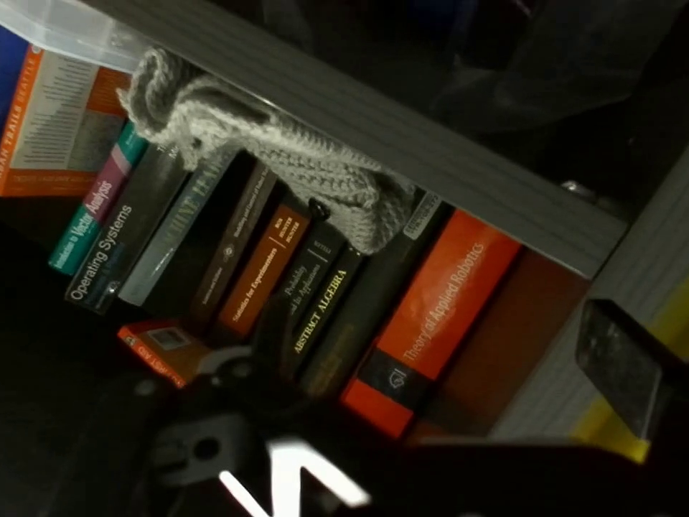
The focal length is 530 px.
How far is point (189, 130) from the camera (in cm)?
25.6
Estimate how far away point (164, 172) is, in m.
0.410
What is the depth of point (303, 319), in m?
0.416
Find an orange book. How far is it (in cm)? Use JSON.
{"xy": [467, 263], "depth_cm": 35.6}
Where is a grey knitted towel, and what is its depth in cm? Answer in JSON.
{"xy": [192, 113], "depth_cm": 23.8}
